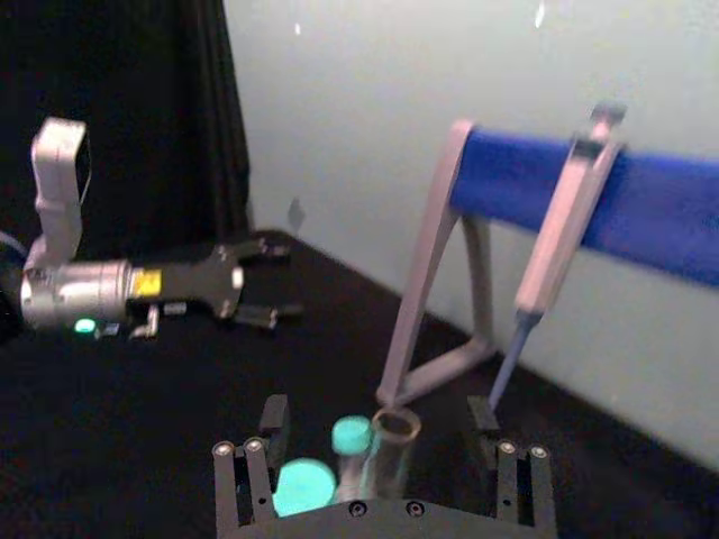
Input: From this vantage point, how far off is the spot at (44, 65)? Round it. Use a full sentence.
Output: From where the picture was taken, the spot at (44, 65) is about 75 cm away.
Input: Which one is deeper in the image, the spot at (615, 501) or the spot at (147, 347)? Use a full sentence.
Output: Ranking the spot at (147, 347) and the spot at (615, 501) by depth, the farther comes out as the spot at (147, 347).
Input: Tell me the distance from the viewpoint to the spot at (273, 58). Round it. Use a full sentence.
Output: The camera is separated from the spot at (273, 58) by 79 cm.
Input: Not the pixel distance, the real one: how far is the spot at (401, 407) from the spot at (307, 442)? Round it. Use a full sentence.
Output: The distance from the spot at (401, 407) to the spot at (307, 442) is 10 cm.
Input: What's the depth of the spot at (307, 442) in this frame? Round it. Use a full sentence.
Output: The depth of the spot at (307, 442) is 40 cm.
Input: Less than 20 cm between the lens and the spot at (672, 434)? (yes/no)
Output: No
